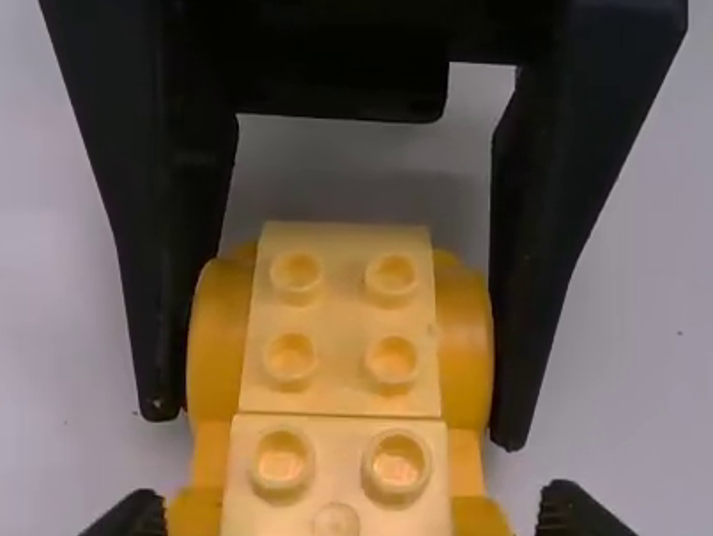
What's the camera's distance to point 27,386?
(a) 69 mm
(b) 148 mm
b

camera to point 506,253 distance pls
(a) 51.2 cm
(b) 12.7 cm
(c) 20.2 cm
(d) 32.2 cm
b

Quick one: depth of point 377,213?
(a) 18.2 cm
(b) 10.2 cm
a

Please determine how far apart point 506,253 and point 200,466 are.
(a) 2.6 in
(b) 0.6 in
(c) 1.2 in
a

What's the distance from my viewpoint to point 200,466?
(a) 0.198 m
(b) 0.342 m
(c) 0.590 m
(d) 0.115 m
d

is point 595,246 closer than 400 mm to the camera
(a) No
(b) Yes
b

